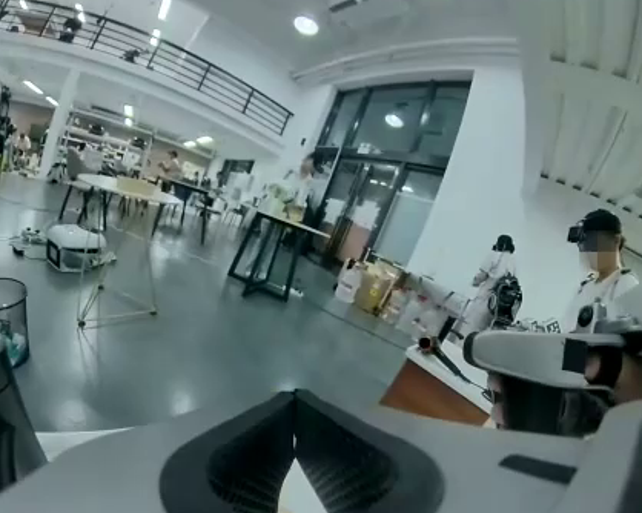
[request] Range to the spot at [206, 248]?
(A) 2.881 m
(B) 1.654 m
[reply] (A)
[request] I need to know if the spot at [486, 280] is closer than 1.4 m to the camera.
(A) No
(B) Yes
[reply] (A)
